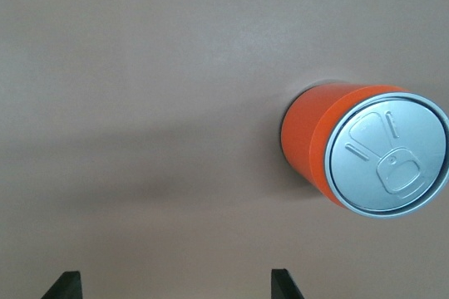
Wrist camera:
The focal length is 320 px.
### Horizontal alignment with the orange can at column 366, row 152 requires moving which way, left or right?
Right.

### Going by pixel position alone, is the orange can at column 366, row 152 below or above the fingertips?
Above.

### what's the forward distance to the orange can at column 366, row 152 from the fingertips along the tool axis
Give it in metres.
Approximately 0.243 m.

